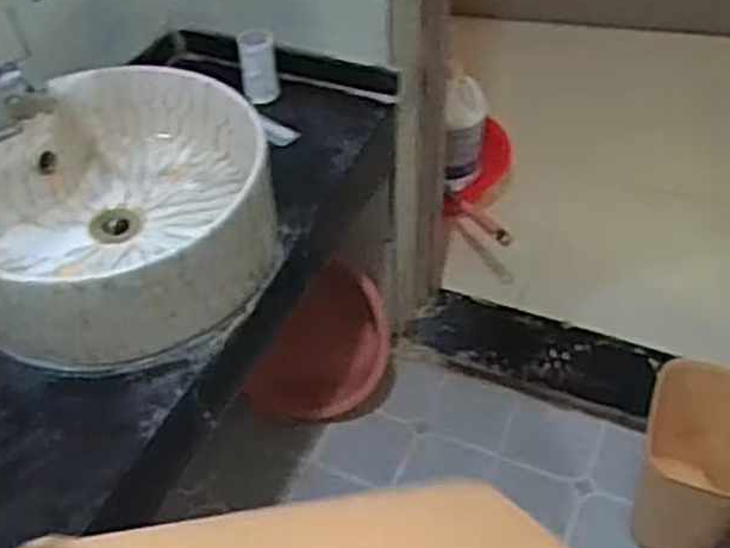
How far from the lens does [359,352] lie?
5.260 feet

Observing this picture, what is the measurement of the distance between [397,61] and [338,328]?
50.1 centimetres

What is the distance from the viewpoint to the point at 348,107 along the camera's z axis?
4.436ft

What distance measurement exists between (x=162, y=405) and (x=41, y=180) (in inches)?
13.75

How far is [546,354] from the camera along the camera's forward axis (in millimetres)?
1769

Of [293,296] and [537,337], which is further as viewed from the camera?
[537,337]

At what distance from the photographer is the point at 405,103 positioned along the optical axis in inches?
57.63

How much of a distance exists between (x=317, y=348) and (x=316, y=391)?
8.2 centimetres

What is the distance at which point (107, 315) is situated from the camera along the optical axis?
90.1 centimetres

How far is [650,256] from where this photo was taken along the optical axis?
6.804ft

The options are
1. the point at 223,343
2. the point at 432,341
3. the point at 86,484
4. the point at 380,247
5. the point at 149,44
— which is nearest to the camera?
the point at 86,484

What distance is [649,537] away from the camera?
148.3cm

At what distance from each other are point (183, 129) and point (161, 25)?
0.337m

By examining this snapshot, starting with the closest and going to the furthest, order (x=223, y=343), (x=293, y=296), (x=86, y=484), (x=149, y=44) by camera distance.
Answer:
1. (x=86, y=484)
2. (x=223, y=343)
3. (x=293, y=296)
4. (x=149, y=44)

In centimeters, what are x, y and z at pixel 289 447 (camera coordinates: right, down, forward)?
(-14.1, 32.5, 162.7)

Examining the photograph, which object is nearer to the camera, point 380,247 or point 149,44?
point 149,44

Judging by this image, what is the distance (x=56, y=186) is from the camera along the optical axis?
1.088 m

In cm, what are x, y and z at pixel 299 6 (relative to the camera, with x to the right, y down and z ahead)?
(-9.9, -40.2, 131.5)

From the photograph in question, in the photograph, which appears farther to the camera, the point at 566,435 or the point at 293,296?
the point at 566,435

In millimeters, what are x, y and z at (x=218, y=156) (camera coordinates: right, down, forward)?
(-195, -156, 1155)

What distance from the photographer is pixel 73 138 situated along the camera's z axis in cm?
111.1

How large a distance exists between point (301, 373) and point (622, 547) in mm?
629

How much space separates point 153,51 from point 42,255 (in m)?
0.522
